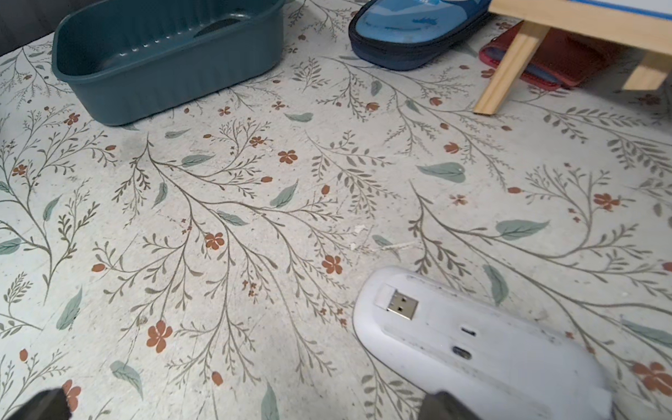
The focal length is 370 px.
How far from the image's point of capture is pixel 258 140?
12.93 inches

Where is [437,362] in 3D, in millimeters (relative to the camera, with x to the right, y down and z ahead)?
(46, 69, 199)

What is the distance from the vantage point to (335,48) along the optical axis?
41.2 cm

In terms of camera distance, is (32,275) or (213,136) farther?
(213,136)

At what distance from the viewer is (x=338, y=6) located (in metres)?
0.470

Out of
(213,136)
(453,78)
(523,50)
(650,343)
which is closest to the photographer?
(650,343)

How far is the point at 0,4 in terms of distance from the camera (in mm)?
435

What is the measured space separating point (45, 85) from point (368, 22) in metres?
0.390

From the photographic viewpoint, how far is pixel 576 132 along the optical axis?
32.9 centimetres

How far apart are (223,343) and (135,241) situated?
10.9 centimetres

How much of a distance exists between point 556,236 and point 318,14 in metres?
0.343

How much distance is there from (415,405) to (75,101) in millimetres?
429

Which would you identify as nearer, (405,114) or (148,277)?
(148,277)

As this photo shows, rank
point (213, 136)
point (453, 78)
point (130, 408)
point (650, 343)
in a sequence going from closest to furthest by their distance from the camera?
point (130, 408)
point (650, 343)
point (213, 136)
point (453, 78)

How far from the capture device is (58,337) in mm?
216

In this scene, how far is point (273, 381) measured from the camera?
0.211 metres

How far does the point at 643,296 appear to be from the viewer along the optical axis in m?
0.252

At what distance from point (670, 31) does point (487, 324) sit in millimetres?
180

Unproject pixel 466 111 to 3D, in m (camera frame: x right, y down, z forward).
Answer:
(0.104, -0.078, 0.346)

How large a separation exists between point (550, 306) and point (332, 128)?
192 mm

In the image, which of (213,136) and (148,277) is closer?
(148,277)

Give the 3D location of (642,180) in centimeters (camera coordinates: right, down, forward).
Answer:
(19.4, -1.9, 30.2)

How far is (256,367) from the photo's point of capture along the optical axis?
0.704ft
